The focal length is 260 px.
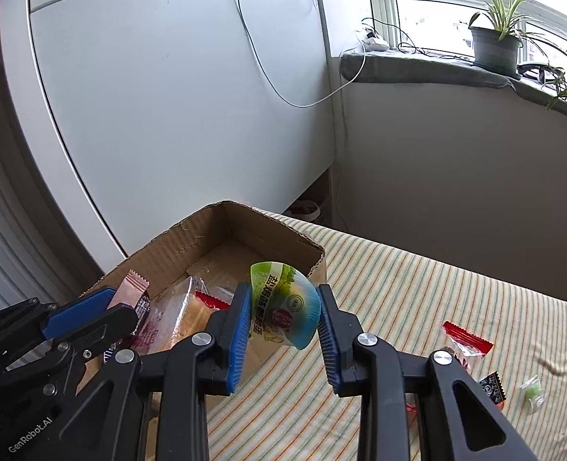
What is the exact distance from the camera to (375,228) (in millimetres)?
817

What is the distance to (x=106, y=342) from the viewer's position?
0.10 m

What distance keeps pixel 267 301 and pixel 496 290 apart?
10.50 inches

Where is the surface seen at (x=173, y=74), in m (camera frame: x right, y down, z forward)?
(-0.149, -0.212, 0.279)

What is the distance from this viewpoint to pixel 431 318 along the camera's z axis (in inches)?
8.25

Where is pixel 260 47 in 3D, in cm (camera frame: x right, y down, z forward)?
(-4.1, -33.4, 38.0)

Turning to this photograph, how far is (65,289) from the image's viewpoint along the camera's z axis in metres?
0.33

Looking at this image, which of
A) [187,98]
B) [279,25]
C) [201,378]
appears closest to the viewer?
[201,378]

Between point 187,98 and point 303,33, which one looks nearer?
point 187,98

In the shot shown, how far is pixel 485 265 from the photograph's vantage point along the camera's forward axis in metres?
0.61

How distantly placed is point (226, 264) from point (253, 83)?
12.56 inches

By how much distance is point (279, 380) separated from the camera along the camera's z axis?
0.19 metres

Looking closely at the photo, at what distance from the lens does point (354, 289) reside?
0.838 feet

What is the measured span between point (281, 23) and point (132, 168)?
0.41m

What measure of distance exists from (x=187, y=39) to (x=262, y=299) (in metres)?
0.36

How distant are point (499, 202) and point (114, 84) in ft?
2.69

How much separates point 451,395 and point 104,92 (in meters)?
0.37

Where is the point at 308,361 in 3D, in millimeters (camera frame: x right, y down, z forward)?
(22, 115, 205)

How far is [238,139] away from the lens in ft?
1.38

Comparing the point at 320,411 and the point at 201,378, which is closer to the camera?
the point at 201,378

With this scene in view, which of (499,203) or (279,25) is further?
(499,203)

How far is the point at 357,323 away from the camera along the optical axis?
9.1 cm

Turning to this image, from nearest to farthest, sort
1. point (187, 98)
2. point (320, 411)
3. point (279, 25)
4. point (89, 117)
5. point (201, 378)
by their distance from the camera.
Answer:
point (201, 378)
point (320, 411)
point (89, 117)
point (187, 98)
point (279, 25)
